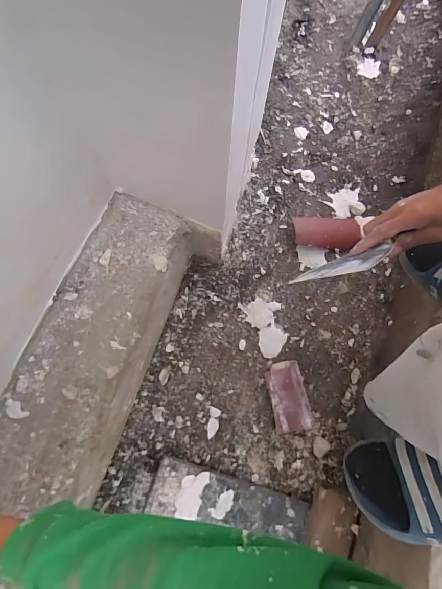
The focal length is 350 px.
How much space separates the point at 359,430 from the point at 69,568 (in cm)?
56.1

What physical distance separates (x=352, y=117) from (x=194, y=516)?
927mm

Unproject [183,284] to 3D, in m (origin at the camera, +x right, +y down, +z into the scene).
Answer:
(-0.082, -0.031, 0.786)

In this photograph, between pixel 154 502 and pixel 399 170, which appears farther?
pixel 399 170

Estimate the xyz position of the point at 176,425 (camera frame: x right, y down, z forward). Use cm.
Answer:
(-8.3, 23.7, 71.5)

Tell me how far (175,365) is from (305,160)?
56.5 centimetres

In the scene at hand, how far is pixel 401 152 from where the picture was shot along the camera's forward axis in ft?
2.594

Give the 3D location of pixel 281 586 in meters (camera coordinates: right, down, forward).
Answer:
(0.043, 0.198, 0.278)

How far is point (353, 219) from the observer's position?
2.580 ft

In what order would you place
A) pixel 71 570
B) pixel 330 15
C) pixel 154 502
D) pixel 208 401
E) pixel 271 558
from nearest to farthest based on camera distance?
pixel 271 558 < pixel 71 570 < pixel 154 502 < pixel 208 401 < pixel 330 15

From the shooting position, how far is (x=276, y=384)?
74.2 centimetres

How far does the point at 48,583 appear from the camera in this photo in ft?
1.132

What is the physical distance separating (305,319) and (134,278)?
0.389 metres

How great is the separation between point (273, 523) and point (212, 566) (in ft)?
1.402

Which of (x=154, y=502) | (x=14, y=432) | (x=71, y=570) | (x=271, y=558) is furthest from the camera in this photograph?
(x=154, y=502)

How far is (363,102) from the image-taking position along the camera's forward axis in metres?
0.827

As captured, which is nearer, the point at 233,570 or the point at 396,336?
the point at 233,570

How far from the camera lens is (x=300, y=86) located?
2.756 ft

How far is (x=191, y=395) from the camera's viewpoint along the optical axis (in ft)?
2.410

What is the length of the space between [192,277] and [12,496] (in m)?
0.453

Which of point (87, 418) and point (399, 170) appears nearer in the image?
point (87, 418)

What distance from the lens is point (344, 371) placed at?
2.456 ft

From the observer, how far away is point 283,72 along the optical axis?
83.8 cm
